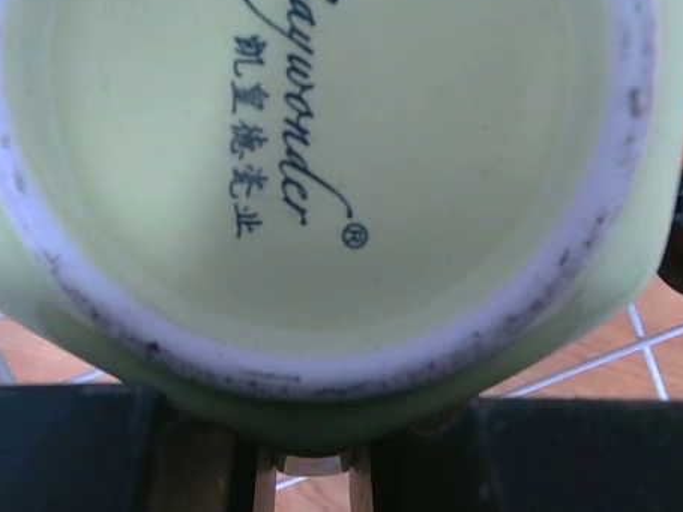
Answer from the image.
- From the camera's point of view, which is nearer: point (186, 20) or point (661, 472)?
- Point (661, 472)
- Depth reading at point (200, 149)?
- 6.7 centimeters
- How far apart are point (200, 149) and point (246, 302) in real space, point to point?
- 1.9 centimeters
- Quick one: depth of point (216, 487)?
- 5.7 centimeters
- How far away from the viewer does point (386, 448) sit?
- 6.4 centimeters
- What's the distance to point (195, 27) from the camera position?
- 6.5 centimeters
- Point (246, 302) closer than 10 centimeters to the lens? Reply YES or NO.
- YES
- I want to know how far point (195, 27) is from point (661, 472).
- 6.0 centimeters
